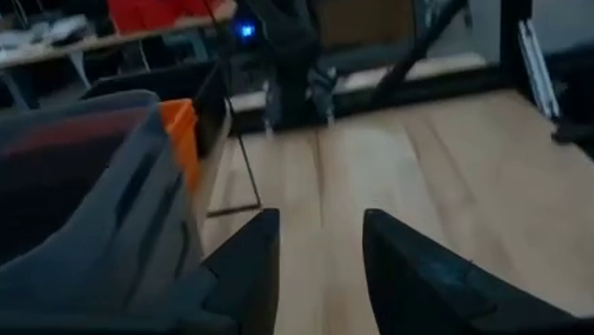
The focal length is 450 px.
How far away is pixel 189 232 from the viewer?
0.860 ft

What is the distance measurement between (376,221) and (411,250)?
16mm

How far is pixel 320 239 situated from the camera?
53.5 cm

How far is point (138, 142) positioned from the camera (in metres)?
0.205

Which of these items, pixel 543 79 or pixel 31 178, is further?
pixel 543 79

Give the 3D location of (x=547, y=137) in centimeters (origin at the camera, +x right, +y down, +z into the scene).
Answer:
(35.0, -4.3, 62.6)

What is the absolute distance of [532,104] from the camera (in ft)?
2.325

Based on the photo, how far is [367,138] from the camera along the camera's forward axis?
0.722 m

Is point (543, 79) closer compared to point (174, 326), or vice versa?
point (174, 326)

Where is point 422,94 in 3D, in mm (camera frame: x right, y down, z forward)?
(222, -130, 792)

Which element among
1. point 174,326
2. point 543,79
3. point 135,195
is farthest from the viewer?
point 543,79

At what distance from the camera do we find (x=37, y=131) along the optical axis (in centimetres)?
25.9

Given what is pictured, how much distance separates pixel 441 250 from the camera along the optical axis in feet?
0.275

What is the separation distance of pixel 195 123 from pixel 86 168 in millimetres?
131

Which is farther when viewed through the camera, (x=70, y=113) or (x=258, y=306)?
(x=70, y=113)

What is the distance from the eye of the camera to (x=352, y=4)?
2545mm

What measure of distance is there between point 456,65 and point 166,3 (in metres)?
1.935

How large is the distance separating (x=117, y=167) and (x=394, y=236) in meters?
0.133

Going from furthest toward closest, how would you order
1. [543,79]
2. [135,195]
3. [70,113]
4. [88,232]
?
[543,79], [70,113], [135,195], [88,232]

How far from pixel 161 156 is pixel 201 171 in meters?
0.172

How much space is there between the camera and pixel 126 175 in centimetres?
18.8

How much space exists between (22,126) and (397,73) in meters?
0.630

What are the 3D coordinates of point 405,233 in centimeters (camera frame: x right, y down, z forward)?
(2.2, 1.3, 9.1)
